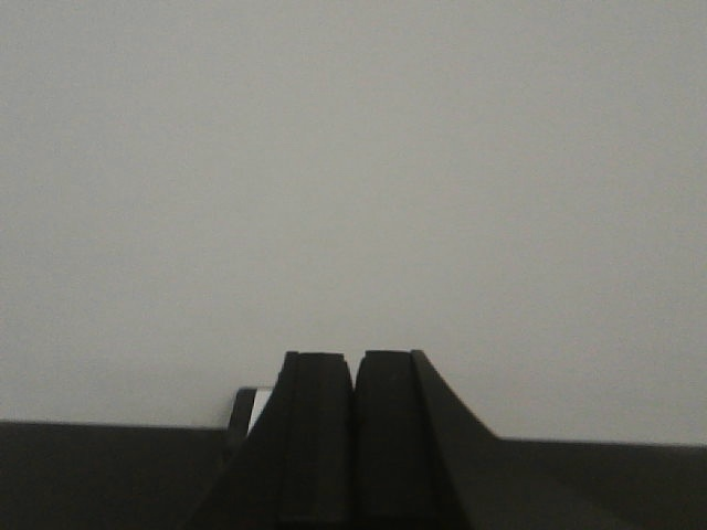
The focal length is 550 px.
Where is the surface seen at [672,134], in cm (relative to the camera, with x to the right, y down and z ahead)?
(40.6, -14.6, 70.4)

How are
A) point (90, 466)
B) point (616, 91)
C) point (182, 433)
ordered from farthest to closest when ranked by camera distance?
1. point (182, 433)
2. point (90, 466)
3. point (616, 91)

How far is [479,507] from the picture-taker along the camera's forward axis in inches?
2.55

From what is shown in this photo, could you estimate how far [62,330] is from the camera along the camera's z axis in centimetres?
80.1

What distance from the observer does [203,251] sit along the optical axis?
0.768 meters

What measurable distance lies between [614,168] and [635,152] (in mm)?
32

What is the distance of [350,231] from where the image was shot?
0.752m

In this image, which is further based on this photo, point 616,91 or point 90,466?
point 90,466

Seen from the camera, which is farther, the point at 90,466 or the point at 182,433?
the point at 182,433

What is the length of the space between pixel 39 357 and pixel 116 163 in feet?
1.028

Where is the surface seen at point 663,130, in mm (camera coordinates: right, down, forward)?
(395, -150, 703)

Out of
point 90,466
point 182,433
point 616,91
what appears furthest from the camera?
point 182,433

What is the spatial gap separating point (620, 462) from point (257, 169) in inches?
24.68

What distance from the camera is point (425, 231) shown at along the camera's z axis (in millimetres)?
746

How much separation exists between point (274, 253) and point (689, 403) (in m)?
0.614

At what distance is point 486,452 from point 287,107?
69.3 cm

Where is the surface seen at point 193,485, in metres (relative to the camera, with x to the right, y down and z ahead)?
(-0.206, 0.307, 0.710)

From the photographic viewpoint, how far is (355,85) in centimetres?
71.6

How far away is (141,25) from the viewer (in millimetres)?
720

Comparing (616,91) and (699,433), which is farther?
(699,433)

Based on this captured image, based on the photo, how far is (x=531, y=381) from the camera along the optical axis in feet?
2.540

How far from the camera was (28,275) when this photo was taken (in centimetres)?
78.9

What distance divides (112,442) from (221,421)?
16.3cm
